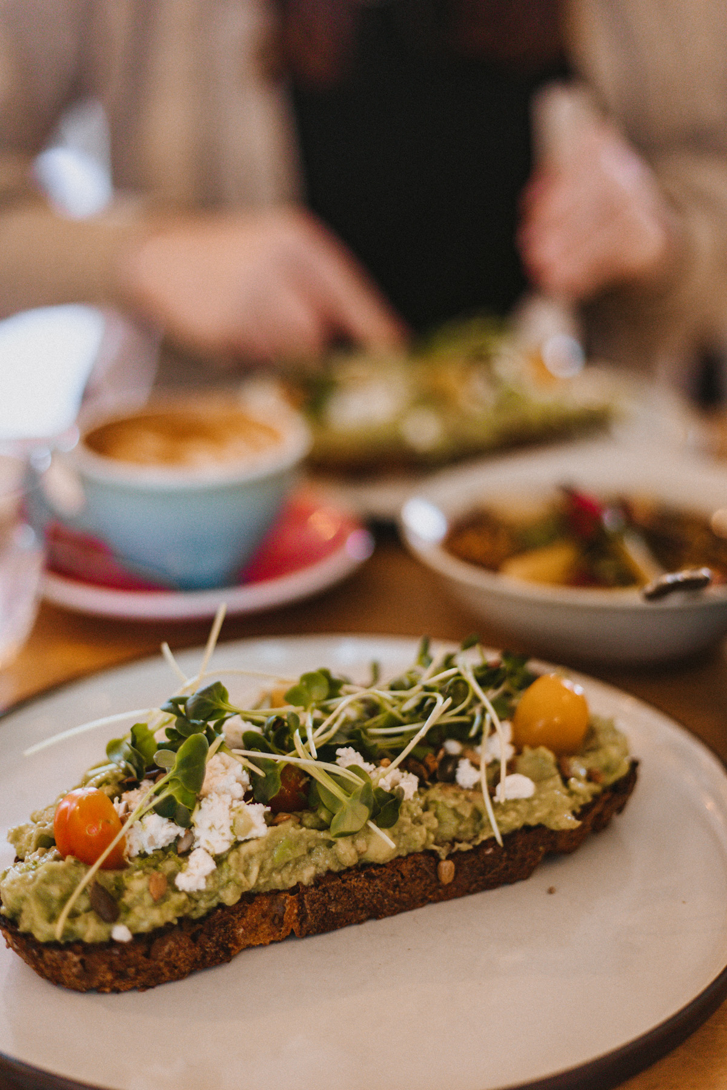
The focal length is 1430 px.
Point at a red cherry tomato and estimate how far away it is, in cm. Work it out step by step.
Position in the image: (88, 828)
Edge pixels: (69, 791), (112, 870)
Size in pixels = √((112 - 69)² + (870 - 791)²) = 90 px
Actual size ≈ 2.5 cm
Distance from the camera = focal length × actual size / size in pixels = 1430 × 2.5 / 90 = 39.7 cm
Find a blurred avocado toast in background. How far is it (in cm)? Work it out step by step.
Position in the image: (444, 402)
Edge pixels: (306, 415), (607, 386)
Size in pixels = √((607 - 306)² + (415 - 386)²) = 302 px
Actual size ≈ 16.2 cm
Distance from the camera = focal length × actual size / size in pixels = 1430 × 16.2 / 302 = 76.7 cm
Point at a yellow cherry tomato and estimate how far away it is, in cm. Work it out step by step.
Position in the image: (552, 715)
Edge pixels: (533, 746), (572, 681)
Size in pixels = √((572 - 533)² + (746 - 681)²) = 76 px
Actual size ≈ 2.3 cm
Distance from the camera = focal length × actual size / size in pixels = 1430 × 2.3 / 76 = 43.3 cm
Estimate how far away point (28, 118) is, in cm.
90.2
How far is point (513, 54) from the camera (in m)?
0.91
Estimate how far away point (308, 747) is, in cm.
42.6
